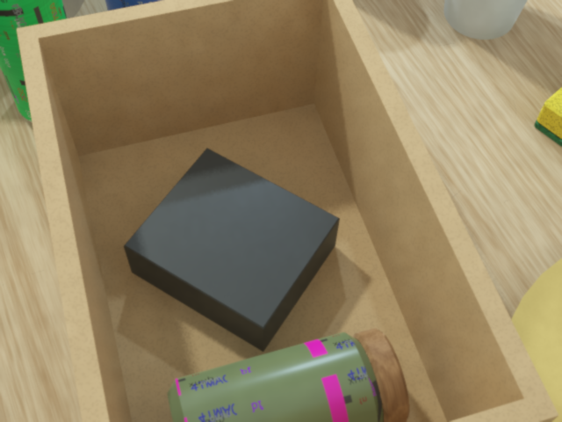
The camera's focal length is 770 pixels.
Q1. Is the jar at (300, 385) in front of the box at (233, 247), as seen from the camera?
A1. Yes

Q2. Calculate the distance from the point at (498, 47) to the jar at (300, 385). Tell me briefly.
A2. Looks like 35cm.

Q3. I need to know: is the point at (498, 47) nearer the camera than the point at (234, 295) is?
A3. No

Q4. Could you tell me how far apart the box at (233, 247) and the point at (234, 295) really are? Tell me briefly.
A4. It comes to 3cm.

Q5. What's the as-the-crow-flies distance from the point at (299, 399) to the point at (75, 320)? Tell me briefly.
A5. ~12cm

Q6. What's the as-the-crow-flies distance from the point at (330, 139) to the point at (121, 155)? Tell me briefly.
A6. approx 15cm

